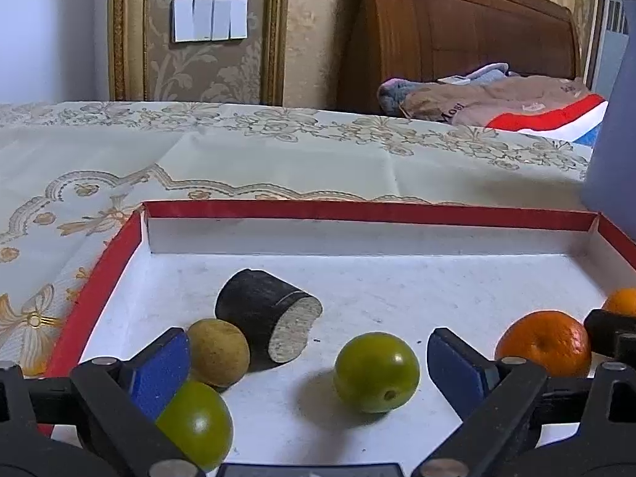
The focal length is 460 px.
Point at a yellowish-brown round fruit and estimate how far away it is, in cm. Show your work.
Location: (219, 347)
Edge pixels: (214, 318), (224, 388)
Size in the image = sqrt((224 - 214)**2 + (388 - 318)**2) = 71 px
True size ~ 2.9 cm
Depth = focal length * true size / size in the image = 460 * 2.9 / 71 = 18.8 cm
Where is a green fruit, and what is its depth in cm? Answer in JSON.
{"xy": [377, 373], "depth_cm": 16.9}
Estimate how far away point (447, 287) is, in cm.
26.3
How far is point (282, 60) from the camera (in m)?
1.032
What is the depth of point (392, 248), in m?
0.287
